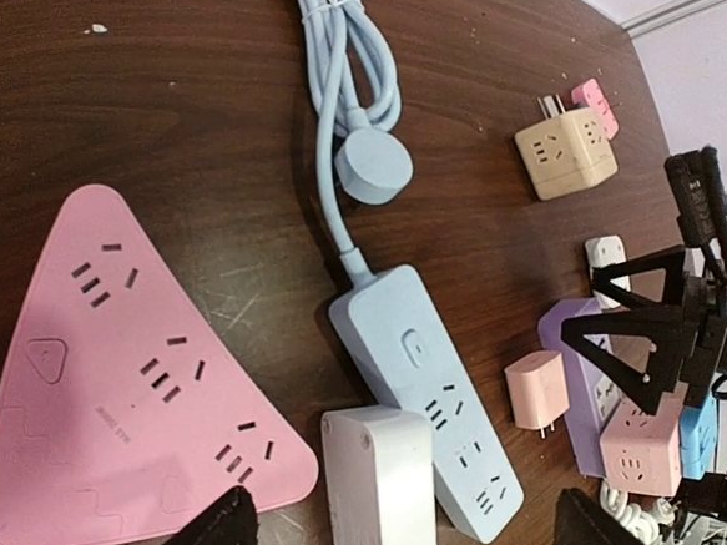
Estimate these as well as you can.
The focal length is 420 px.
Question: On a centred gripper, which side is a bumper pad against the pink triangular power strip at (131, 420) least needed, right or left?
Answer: Right

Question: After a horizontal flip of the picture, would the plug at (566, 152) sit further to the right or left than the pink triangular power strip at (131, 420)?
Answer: Left

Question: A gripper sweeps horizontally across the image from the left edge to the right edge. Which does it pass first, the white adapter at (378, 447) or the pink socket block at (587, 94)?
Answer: The white adapter

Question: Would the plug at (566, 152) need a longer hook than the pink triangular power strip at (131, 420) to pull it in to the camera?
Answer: Yes

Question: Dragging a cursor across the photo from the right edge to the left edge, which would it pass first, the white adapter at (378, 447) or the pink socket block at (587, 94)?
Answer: The pink socket block

